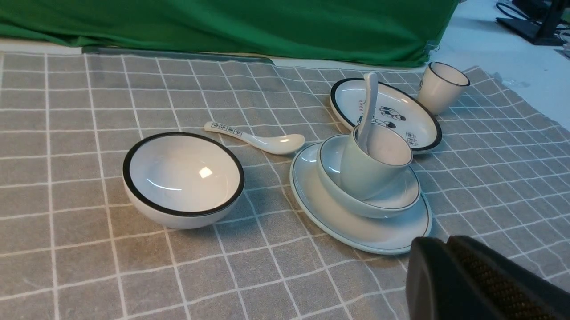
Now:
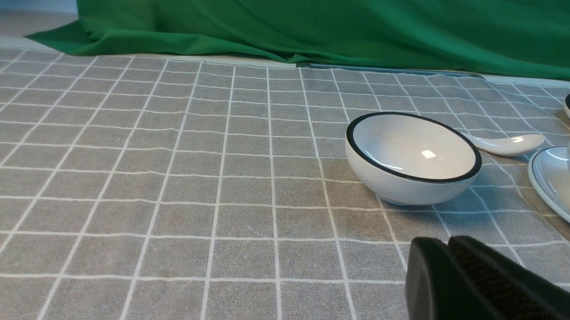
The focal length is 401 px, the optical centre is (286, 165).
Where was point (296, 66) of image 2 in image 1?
[82, 51]
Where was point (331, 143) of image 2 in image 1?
[118, 157]
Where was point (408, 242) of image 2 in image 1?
[186, 262]
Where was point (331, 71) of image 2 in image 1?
[122, 59]
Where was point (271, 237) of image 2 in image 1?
[51, 287]
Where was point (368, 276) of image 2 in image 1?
[146, 307]
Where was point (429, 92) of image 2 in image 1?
[220, 84]
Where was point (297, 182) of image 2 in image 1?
[79, 213]
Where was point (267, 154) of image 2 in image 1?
[45, 182]
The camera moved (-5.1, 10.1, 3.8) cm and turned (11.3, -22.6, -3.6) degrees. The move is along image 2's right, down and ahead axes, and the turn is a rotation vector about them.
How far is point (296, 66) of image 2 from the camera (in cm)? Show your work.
Match in image 1: (82, 51)
Lens distortion: small
Corrected for the turn = (82, 51) rotated by (-11.3, 22.6, 3.6) degrees = (263, 135)
Disparity in y = 135 - 66 = 69 px
Pixels from centre = 135 - 165 = -30 px
Depth = (focal length × move down - pixels from centre × move ahead) / disparity = (401 × 10.1 - (-30) × 3.8) / 69 = (4050.1 - (-114)) / 69 = 4164.1 / 69 = 60.3 cm
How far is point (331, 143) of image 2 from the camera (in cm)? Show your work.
Match in image 1: (118, 157)
Lens distortion: small
Corrected for the turn = (118, 157) rotated by (-11.3, 22.6, 3.6) degrees = (283, 230)
Disparity in y = 230 - 143 = 87 px
Pixels from centre = 230 - 165 = 65 px
Depth = (focal length × move down - pixels from centre × move ahead) / disparity = (401 × 10.1 - 65 × 3.8) / 87 = (4050.1 - 247) / 87 = 3803.1 / 87 = 43.7 cm
